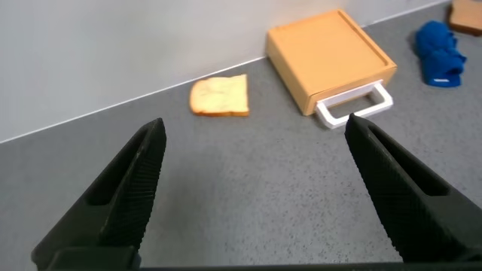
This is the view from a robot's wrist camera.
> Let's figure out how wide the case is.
about 209 mm
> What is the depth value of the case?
about 514 mm
